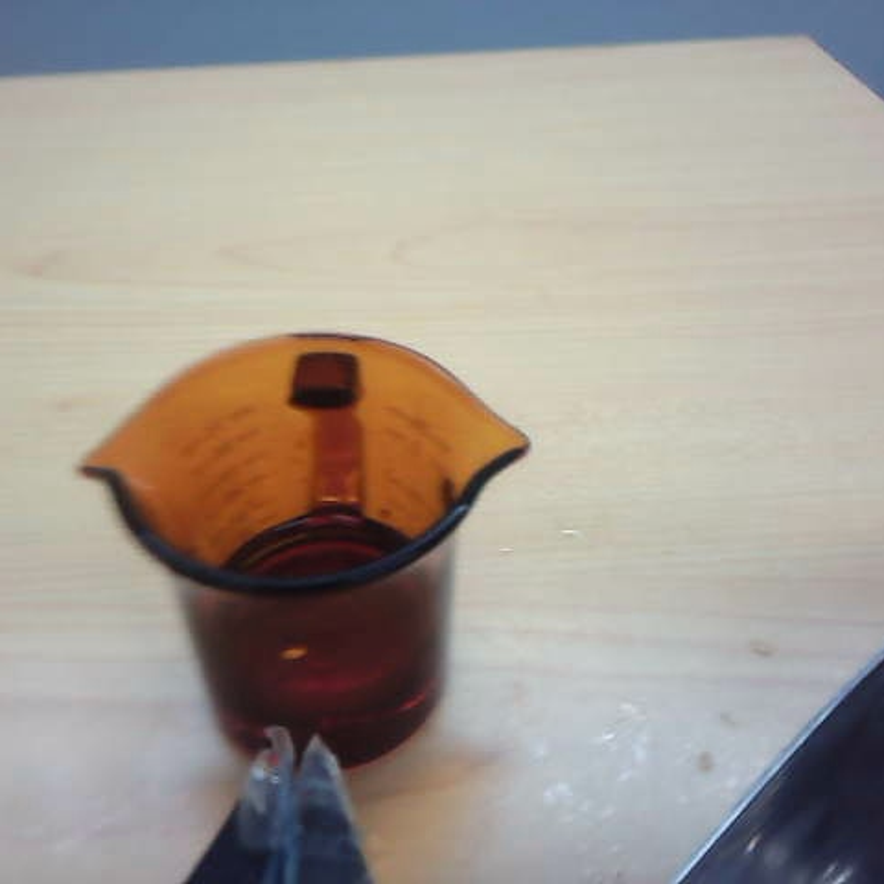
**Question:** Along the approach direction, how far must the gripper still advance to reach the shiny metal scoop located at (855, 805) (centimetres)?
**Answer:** It's 1.3 cm.

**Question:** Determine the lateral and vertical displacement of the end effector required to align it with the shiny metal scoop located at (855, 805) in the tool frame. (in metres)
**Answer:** It's 0.076 m right and 0.024 m down in the gripper's frame.

